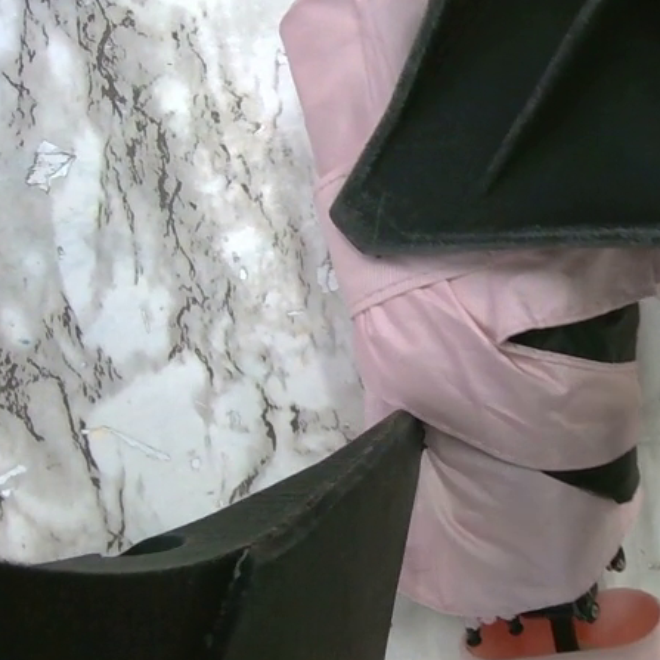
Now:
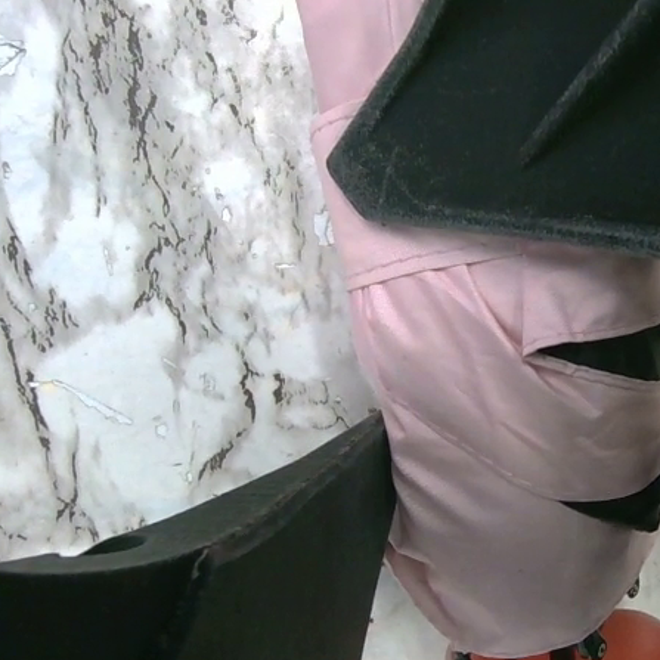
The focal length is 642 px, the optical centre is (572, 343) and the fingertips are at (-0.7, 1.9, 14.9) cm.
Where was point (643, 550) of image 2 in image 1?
[621, 523]
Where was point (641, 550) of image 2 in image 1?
[619, 522]
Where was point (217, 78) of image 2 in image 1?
[230, 164]
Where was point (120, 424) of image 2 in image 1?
[159, 460]
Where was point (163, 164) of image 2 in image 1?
[188, 237]
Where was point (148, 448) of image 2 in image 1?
[184, 479]
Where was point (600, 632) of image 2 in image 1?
[591, 594]
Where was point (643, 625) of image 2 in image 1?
[631, 597]
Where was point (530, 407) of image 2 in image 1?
[507, 389]
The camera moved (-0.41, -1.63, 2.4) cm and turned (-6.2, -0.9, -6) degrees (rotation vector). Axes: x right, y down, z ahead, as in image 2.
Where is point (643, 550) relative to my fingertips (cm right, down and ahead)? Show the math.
In image 1: (621, 523)
Lens distortion: small
Without the rotation = (621, 523) rotated by (6.2, 0.9, 6) degrees = (615, 455)
Disparity in y = 455 - 550 = -95 px
Pixels from centre = 455 - 343 = 112 px
Depth = (focal length × move down - pixels from centre × move ahead) / disparity = (642 × (-1.63) - 112 × 2.4) / (-95) = (-1046.46 - 268.8) / (-95) = -1315.26 / (-95) = 13.8 cm
Right of the camera = (x - centre x) × depth / focal length = (643 - 572) × 13.8 / 642 = 1.5 cm
Down from the camera = (y - centre y) × depth / focal length = (550 - 343) × 13.8 / 642 = 4.4 cm
Offset = (right, down, depth) - fingertips = (1.5, 4.4, 13.8) - (-0.7, 1.9, 14.9) = (2.2, 2.5, -1.1) cm
Between the fingers? maybe
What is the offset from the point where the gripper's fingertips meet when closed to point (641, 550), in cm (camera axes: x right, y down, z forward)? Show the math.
In image 1: (619, 522)
Lens distortion: small
Without the rotation = (619, 522) rotated by (6.2, 0.9, 6) degrees = (613, 454)
Disparity in y = 454 - 550 = -96 px
Pixels from centre = 454 - 343 = 111 px
Depth = (focal length × move down - pixels from centre × move ahead) / disparity = (642 × (-1.63) - 111 × 2.4) / (-96) = (-1046.46 - 266.4) / (-96) = -1312.86 / (-96) = 13.7 cm
Right of the camera = (x - centre x) × depth / focal length = (641 - 572) × 13.7 / 642 = 1.5 cm
Down from the camera = (y - centre y) × depth / focal length = (550 - 343) × 13.7 / 642 = 4.4 cm
Offset = (right, down, depth) - fingertips = (1.5, 4.4, 13.7) - (-0.7, 1.9, 14.9) = (2.2, 2.5, -1.2) cm
Between the fingers? maybe
